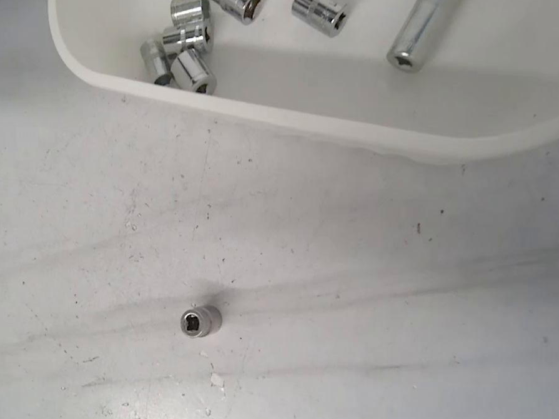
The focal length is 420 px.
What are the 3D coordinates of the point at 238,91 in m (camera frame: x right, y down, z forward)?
(-0.026, -0.062, 0.250)

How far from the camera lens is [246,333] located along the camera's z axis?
0.231 m

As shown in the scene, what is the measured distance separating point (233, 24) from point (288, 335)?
0.168 m

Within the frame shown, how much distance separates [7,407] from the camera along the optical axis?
26.1cm

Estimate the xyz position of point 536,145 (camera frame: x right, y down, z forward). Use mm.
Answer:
(76, -17, 154)

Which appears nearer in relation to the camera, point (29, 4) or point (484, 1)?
point (484, 1)

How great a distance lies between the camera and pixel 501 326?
208 millimetres

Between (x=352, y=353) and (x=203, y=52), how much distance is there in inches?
6.95

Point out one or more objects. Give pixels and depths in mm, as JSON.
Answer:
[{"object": "white marble bench", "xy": [507, 407], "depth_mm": 203}]

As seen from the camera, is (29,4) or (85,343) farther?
(29,4)

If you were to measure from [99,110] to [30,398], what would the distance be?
0.644ft

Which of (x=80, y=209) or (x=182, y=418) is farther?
(x=80, y=209)

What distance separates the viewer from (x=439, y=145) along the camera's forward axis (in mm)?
160

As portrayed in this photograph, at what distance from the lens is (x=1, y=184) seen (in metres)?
0.287

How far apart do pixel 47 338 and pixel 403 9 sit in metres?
0.279

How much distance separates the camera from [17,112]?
0.292 metres

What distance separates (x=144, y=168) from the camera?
10.23 inches

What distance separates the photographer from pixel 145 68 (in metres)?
0.257
